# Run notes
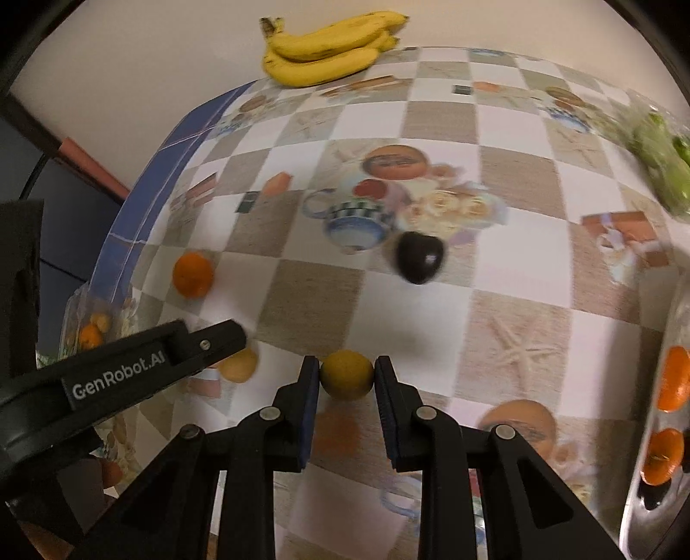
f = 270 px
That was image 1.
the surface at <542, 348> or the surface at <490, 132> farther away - the surface at <490, 132>
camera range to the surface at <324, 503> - 122 mm
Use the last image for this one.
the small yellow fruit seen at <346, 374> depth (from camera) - 113 mm
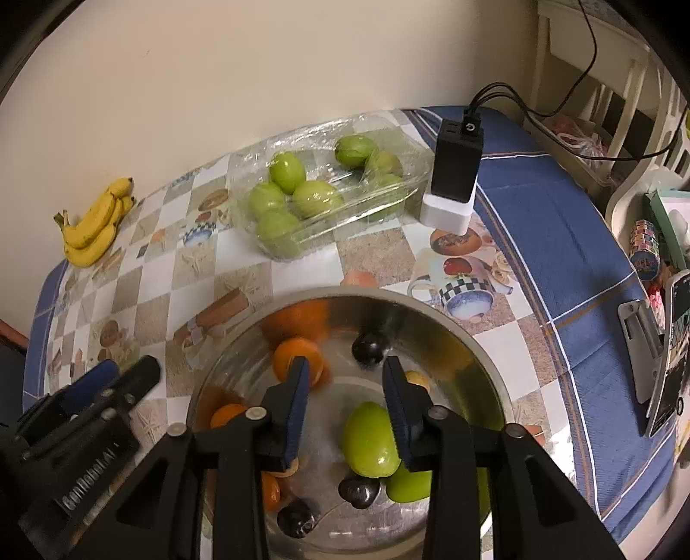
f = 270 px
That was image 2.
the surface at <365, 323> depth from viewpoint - 198 mm
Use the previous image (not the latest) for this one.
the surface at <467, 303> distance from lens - 136 mm
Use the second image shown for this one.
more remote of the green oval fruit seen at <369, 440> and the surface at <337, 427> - the surface at <337, 427>
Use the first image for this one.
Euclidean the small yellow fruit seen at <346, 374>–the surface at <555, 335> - 118 mm
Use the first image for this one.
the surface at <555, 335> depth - 112 mm
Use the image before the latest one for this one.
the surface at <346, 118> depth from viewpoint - 219 mm
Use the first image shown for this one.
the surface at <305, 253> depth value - 182 mm
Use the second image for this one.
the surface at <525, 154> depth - 280 mm
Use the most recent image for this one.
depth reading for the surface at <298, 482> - 162 mm
